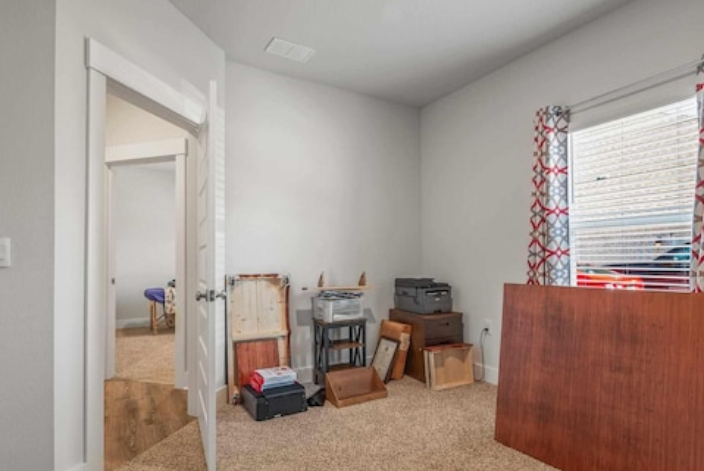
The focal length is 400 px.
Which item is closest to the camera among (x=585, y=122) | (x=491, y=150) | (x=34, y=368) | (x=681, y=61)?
(x=34, y=368)

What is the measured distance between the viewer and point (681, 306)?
1.73 m

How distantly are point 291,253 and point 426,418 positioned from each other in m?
1.64

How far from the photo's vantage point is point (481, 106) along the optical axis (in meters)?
3.58

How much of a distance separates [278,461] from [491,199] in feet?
8.47

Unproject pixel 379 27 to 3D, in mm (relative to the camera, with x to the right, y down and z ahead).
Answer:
(172, -1372, 2782)

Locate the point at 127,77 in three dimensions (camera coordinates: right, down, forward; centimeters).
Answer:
(-112, -78, 197)

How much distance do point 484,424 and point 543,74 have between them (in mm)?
2500

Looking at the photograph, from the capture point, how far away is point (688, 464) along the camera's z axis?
158cm

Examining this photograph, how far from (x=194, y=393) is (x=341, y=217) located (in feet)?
6.22

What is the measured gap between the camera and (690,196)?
92.2 inches

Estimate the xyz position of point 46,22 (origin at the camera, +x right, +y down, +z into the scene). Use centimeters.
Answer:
(-127, -87, 163)

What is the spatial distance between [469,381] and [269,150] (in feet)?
8.29

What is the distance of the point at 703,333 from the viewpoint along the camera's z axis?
1646 mm

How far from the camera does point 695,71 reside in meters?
2.32

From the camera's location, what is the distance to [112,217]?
11.3 ft

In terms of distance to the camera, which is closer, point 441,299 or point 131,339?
point 441,299

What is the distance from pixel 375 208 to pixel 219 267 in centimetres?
163

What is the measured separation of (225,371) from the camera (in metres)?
2.89

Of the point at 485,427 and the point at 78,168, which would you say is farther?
the point at 485,427

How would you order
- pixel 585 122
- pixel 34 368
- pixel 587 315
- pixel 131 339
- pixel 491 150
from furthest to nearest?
pixel 131 339 > pixel 491 150 > pixel 585 122 > pixel 587 315 > pixel 34 368

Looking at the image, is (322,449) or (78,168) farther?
(322,449)

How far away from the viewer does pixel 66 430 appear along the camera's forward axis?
62.1 inches
